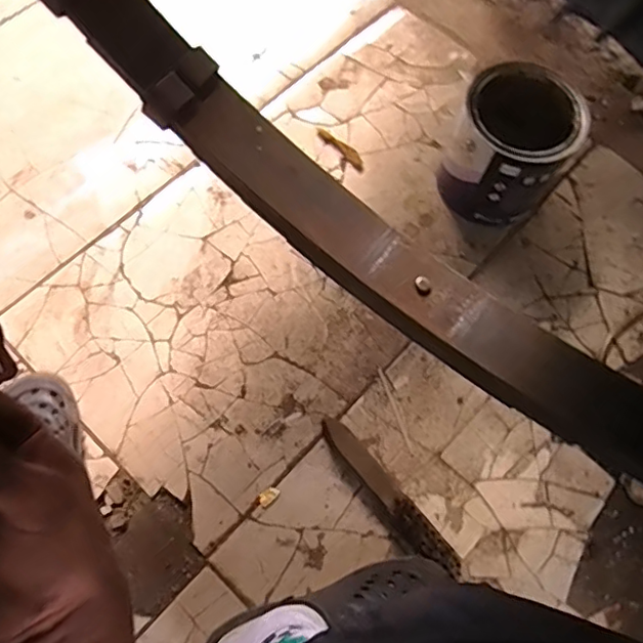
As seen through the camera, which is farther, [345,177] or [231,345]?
[345,177]

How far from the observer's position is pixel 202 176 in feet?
2.731

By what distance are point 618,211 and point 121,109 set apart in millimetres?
740

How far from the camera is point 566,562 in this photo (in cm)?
67.0

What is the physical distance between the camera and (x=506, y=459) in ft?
2.316

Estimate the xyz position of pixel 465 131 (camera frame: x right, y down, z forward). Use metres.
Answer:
(0.175, -0.232, 0.711)

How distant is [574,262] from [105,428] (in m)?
0.650

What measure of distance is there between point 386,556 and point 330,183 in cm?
41.3

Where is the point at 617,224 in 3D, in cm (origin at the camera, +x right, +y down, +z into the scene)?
(41.8, -13.7, 82.2)

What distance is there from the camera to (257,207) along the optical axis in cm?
52.7

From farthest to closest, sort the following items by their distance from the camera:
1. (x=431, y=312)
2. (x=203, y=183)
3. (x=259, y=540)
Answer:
(x=203, y=183) > (x=259, y=540) > (x=431, y=312)

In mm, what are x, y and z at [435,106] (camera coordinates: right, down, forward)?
(174, -327, 888)

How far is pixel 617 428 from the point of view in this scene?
483mm

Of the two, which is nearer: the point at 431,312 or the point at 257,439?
the point at 431,312

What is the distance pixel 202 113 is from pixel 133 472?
41.7 centimetres

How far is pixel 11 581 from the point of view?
0.866ft

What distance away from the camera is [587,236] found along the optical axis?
81.7 cm

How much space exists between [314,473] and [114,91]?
24.95 inches

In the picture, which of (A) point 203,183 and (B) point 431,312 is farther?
(A) point 203,183

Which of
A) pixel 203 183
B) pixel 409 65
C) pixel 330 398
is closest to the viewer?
pixel 330 398

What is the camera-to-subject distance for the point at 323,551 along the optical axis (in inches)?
25.68

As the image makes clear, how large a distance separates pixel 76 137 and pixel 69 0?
1.361 ft

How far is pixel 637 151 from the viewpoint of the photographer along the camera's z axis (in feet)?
2.830
